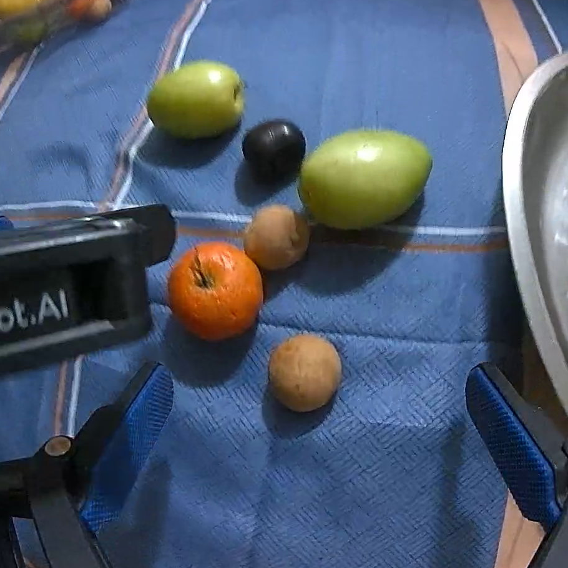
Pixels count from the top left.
will need to grip the orange near (216, 286), how wide is it
(A) 2 cm
(B) 9 cm
(C) 4 cm
(D) 6 cm
C
Does the small brown fruit near (306, 367) stretch wider than 4 cm?
(A) No
(B) Yes
A
What's the z-distance of the small brown fruit near (306, 367) from the camera?
(A) 12 cm
(B) 35 cm
(C) 21 cm
(D) 7 cm
A
